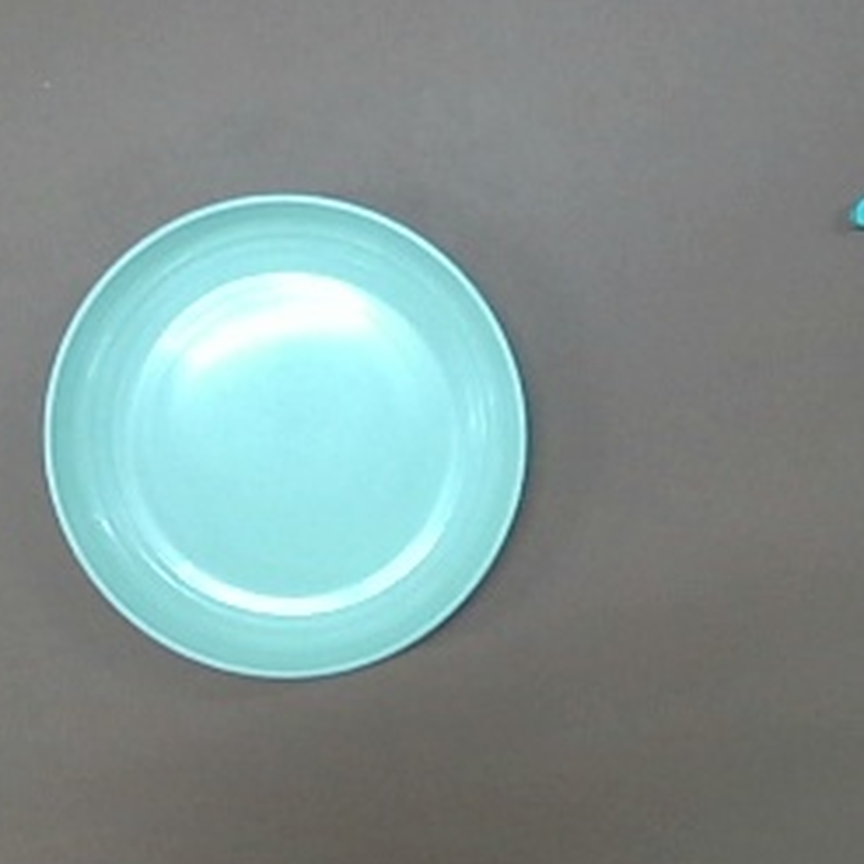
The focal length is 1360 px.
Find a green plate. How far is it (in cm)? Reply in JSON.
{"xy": [96, 543], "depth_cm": 56.3}
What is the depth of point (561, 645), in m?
0.578
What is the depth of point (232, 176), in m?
0.575
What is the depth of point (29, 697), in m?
0.590
